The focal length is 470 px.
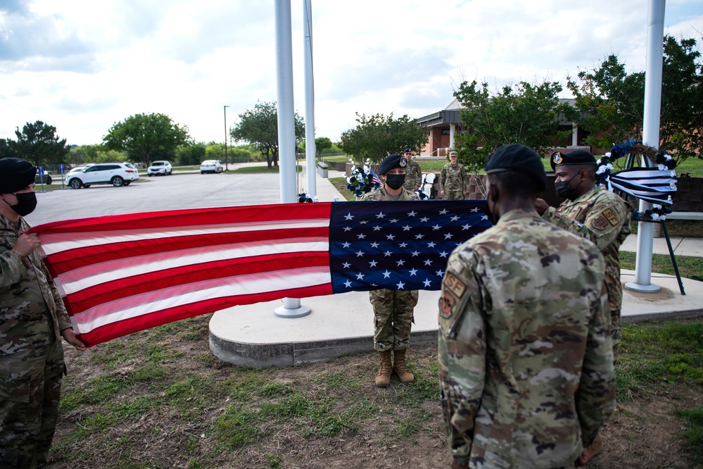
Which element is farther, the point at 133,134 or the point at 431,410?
the point at 133,134

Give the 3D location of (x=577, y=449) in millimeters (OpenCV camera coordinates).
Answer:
(822, 782, 1719)

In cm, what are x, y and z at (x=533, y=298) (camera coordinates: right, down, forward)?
(62, 22, 162)

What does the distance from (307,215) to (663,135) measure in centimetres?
1014

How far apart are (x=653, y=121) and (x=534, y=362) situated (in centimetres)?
532

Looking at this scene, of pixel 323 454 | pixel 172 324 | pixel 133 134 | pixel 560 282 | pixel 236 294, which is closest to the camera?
pixel 560 282

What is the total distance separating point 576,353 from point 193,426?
2844 mm

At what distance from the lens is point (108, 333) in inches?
132

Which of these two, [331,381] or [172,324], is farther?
[172,324]

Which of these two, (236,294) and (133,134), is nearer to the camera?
(236,294)

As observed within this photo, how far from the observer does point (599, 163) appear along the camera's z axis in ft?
16.3

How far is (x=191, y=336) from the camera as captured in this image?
17.2 ft

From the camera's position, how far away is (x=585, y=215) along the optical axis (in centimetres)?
302

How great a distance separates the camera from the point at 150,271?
11.9 ft

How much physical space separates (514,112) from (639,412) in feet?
27.7

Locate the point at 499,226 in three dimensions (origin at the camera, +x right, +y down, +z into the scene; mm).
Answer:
(532, -29, 1701)

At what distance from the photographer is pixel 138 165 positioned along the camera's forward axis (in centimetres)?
6778

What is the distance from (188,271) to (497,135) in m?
9.15

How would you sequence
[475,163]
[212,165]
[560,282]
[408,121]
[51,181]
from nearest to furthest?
[560,282]
[475,163]
[408,121]
[51,181]
[212,165]

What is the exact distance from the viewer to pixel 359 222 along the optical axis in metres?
4.04

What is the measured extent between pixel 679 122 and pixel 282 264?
34.1 feet

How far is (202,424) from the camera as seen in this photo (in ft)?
11.5

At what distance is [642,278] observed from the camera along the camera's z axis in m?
6.02
